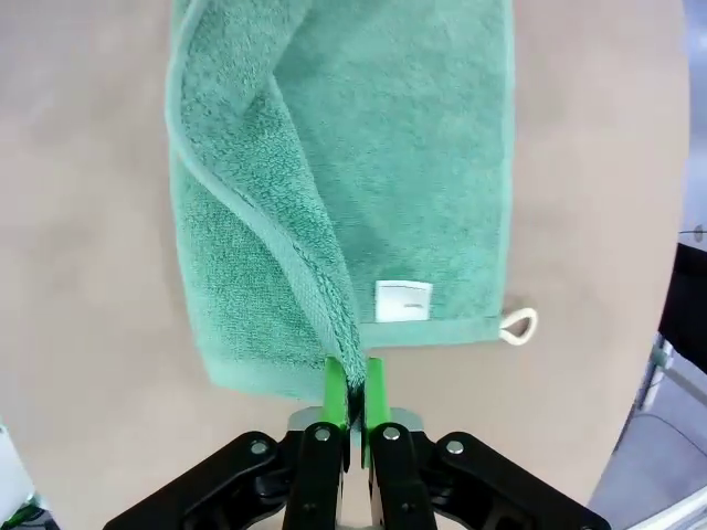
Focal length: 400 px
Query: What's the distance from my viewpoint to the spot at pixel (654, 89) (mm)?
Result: 220 mm
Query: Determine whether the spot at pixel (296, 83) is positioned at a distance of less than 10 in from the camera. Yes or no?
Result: yes
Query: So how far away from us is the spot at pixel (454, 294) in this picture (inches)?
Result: 9.7 in
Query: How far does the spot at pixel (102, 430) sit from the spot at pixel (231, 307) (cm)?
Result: 17.7 cm
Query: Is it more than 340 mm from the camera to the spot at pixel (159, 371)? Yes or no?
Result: no
